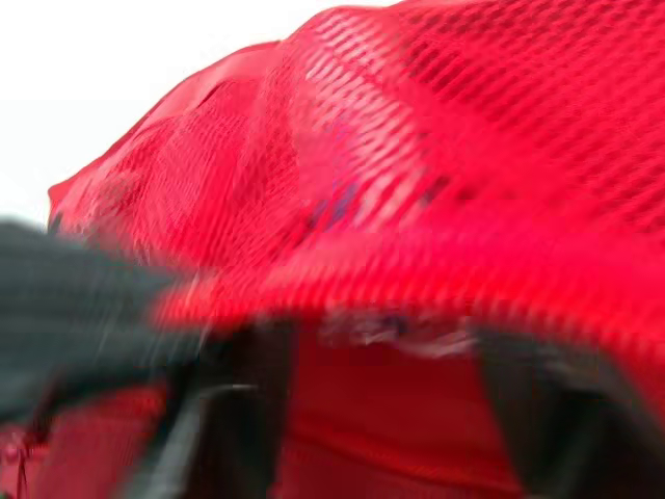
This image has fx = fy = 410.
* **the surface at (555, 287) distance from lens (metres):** 0.061
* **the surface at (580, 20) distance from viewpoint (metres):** 0.075
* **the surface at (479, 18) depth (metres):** 0.077
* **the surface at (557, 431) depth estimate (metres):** 0.064
